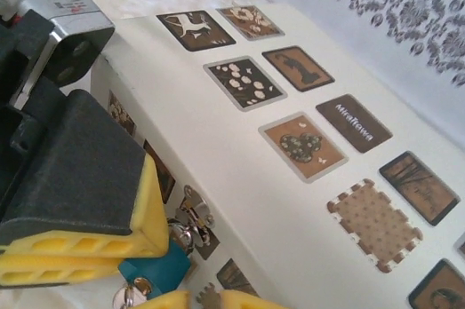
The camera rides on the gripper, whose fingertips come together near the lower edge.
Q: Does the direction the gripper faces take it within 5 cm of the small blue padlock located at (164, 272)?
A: Yep
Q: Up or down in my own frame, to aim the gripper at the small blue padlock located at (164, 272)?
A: down
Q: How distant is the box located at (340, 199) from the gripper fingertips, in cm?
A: 10.1
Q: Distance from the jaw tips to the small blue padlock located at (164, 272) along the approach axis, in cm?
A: 4.3
